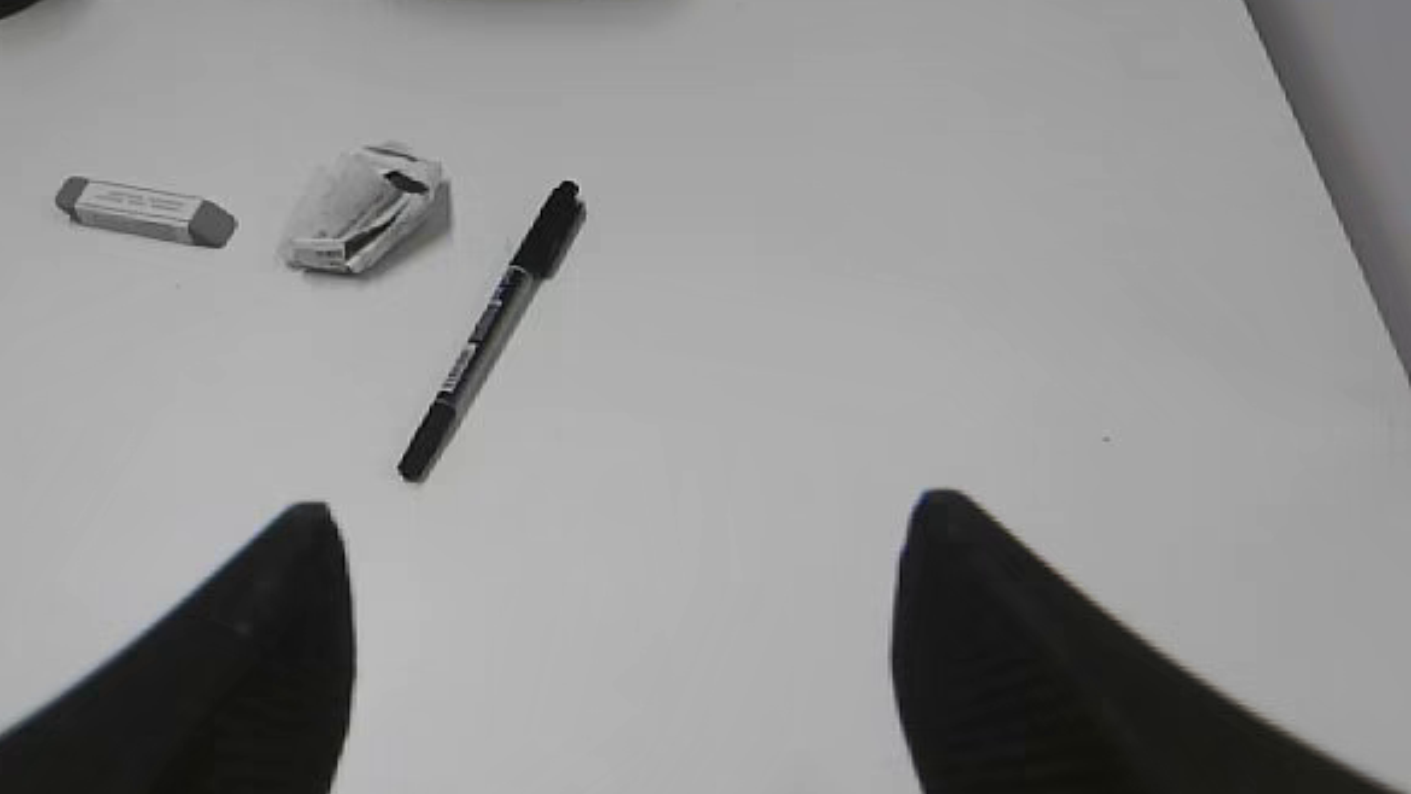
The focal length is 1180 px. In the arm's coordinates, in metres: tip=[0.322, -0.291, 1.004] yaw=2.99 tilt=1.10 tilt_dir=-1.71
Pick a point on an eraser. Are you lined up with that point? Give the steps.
Eraser: pixel (145, 211)
Where the gripper would land if lowered straight down: below the image
Offset right in the image ≈ -0.180 m
Offset up in the image ≈ 0.266 m
Image right, in the arm's axes = (cos(yaw), sin(yaw)) = (cos(2.99), sin(2.99)) = (-0.989, 0.151)
Image up, in the arm's axes = (-sin(yaw), cos(yaw)) = (-0.151, -0.989)
Move = offset right * image right + offset up * image up = -0.180 * (-0.989, 0.151) + 0.266 * (-0.151, -0.989) = (0.138, -0.290) m
New position = tip + move = (0.322, -0.291) + (0.138, -0.290) = (0.460, -0.581) m
Length of the move = sqrt(0.138^2 + (-0.290)^2) = 0.321 m
Lined up (within 0.02 m)? 0.321 >= 0.02, so no
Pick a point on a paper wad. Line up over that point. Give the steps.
Paper wad: pixel (363, 208)
Where the gripper would land if lowered straight down: below the image
Offset right in the image ≈ -0.097 m
Offset up in the image ≈ 0.258 m
Image right, in the arm's axes = (cos(yaw), sin(yaw)) = (cos(2.99), sin(2.99)) = (-0.989, 0.151)
Image up, in the arm's axes = (-sin(yaw), cos(yaw)) = (-0.151, -0.989)
Move = offset right * image right + offset up * image up = -0.097 * (-0.989, 0.151) + 0.258 * (-0.151, -0.989) = (0.057, -0.270) m
New position = tip + move = (0.322, -0.291) + (0.057, -0.270) = (0.379, -0.561) m
Length of the move = sqrt(0.057^2 + (-0.270)^2) = 0.276 m
Lined up to begin with (within 0.02 m)? 0.276 >= 0.02, so no
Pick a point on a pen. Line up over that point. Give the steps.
Pen: pixel (490, 327)
Where the gripper would land if lowered straight down: below the image
Offset right in the image ≈ -0.048 m
Offset up in the image ≈ 0.211 m
Image right, in the arm's axes = (cos(yaw), sin(yaw)) = (cos(2.99), sin(2.99)) = (-0.989, 0.151)
Image up, in the arm's axes = (-sin(yaw), cos(yaw)) = (-0.151, -0.989)
Move = offset right * image right + offset up * image up = -0.048 * (-0.989, 0.151) + 0.211 * (-0.151, -0.989) = (0.016, -0.216) m
New position = tip + move = (0.322, -0.291) + (0.016, -0.216) = (0.338, -0.507) m
Length of the move = sqrt(0.016^2 + (-0.216)^2) = 0.217 m
Lined up to begin with (within 0.02 m)? 0.217 >= 0.02, so no
